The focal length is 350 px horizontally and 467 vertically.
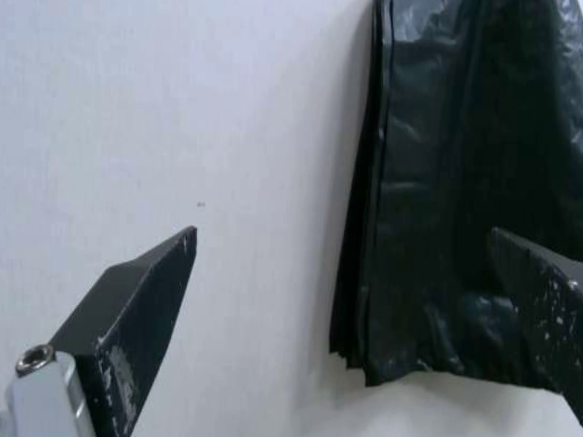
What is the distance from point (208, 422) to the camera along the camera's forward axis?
0.405m

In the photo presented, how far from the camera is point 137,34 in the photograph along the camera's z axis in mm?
349

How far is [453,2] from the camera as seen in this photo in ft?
1.077

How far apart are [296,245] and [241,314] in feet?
0.275

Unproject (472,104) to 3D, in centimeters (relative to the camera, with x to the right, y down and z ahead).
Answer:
(17.9, -8.5, 34.2)

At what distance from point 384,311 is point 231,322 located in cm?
16.6

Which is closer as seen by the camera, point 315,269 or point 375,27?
point 375,27

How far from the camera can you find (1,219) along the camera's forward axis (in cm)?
36.0

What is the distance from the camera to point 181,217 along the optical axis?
0.374 metres

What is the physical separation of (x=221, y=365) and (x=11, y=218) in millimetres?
237

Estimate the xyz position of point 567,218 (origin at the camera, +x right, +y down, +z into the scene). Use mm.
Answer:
(280, 0, 342)

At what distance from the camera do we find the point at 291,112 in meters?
0.370

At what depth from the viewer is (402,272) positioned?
35.0 cm

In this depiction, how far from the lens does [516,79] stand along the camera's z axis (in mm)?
334

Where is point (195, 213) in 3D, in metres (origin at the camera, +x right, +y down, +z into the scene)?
(-0.100, -0.004, 0.375)

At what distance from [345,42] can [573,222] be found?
0.269 m

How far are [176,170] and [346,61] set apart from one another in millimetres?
194

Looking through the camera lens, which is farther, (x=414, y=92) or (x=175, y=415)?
(x=175, y=415)

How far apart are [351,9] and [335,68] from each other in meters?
0.046

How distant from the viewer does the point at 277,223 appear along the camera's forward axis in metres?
0.383
